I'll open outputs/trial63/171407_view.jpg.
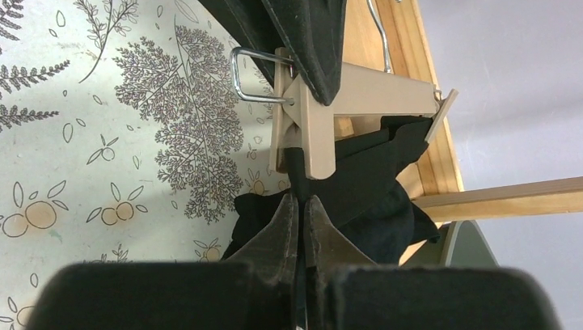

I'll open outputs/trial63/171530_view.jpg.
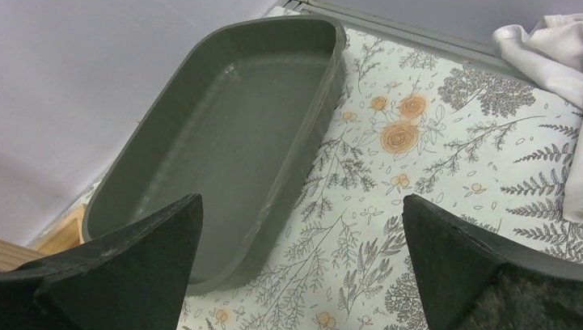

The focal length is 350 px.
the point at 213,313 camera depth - 0.35 metres
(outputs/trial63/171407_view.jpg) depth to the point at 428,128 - 0.32 metres
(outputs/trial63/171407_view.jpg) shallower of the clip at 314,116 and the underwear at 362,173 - the clip
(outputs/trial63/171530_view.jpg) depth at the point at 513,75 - 0.35 metres
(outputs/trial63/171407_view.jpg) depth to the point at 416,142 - 0.30 metres
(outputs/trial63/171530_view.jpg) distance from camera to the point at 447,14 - 0.44 metres
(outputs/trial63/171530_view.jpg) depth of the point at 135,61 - 0.56 metres
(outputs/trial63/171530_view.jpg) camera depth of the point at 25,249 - 0.34 metres
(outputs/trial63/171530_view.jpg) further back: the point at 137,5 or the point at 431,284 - the point at 137,5
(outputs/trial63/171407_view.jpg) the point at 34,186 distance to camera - 0.16 metres
